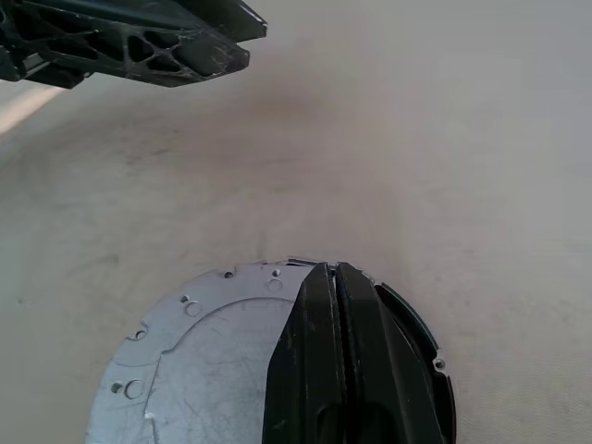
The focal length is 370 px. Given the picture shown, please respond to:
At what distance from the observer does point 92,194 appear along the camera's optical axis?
19.2 centimetres

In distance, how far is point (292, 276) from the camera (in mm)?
110

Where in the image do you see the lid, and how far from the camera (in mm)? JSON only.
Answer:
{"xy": [213, 361], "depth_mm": 97}

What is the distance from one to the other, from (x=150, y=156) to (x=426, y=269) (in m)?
0.159

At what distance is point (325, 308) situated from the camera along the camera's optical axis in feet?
0.245

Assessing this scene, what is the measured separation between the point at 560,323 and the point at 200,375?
0.370 feet

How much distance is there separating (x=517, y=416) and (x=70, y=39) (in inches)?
6.54

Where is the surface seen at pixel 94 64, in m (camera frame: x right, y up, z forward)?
(-0.061, 0.049, 0.112)

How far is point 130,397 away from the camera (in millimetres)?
93

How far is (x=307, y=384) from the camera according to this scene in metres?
0.061

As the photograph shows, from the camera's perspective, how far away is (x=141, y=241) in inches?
6.62

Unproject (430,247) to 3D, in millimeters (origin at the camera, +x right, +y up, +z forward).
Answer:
(55, -10, 141)

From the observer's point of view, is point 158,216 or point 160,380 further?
point 158,216

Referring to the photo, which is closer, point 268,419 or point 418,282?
point 268,419

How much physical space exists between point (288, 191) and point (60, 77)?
10.0 cm

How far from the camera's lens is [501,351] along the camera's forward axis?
110 mm

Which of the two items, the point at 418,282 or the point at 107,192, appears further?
the point at 107,192

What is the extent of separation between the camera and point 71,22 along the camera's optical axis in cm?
10.0
